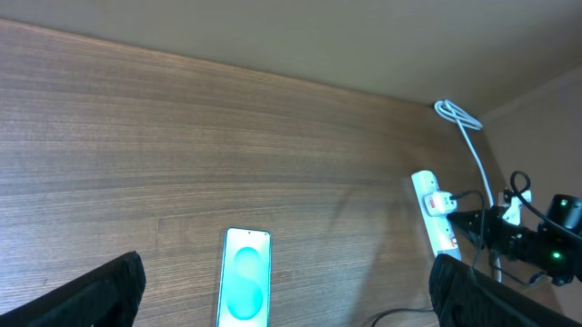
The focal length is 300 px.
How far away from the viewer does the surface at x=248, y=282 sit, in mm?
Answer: Approx. 407 mm.
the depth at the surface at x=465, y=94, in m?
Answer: Approx. 0.806 m.
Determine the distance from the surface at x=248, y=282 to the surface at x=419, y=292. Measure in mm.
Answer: Approx. 341 mm.
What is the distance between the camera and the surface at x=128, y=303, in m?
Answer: Approx. 0.085 m.
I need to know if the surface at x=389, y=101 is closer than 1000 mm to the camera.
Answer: Yep.
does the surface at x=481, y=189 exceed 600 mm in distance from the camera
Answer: Yep.
